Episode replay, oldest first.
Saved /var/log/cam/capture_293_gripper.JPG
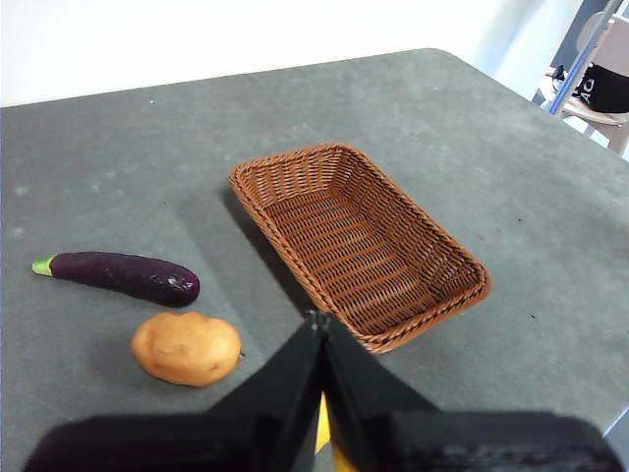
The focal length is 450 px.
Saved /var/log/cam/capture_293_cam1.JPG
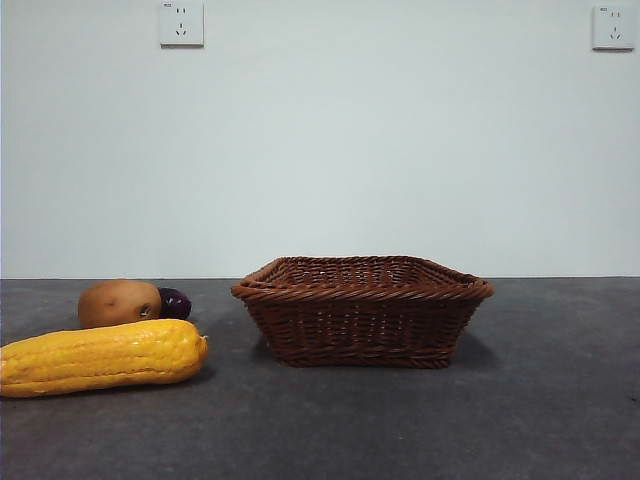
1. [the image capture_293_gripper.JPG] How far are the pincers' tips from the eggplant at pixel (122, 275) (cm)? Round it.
37 cm
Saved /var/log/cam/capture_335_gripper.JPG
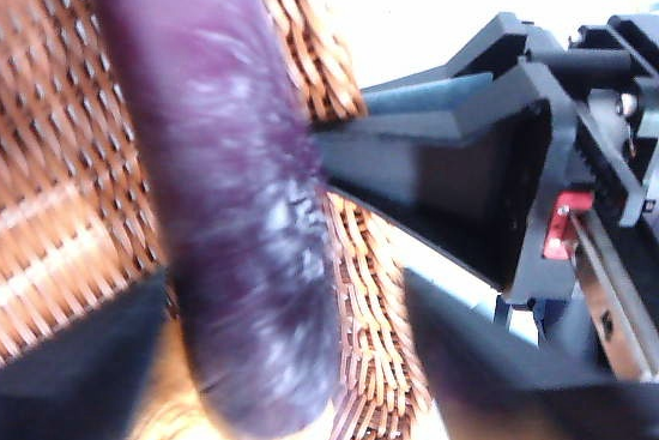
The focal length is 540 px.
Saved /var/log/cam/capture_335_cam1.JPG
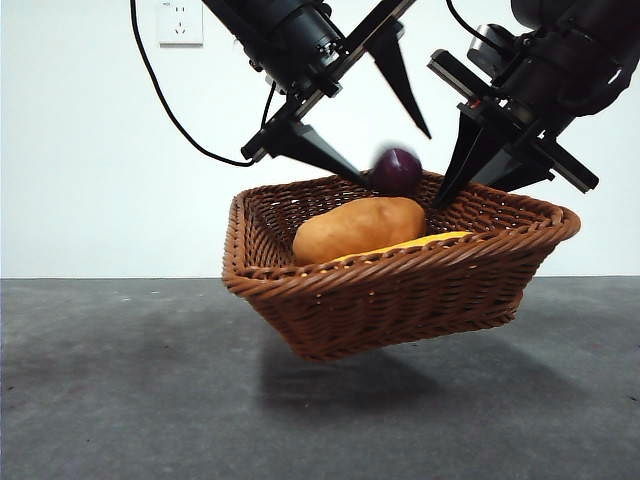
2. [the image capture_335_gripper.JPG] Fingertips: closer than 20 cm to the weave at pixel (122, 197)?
Yes
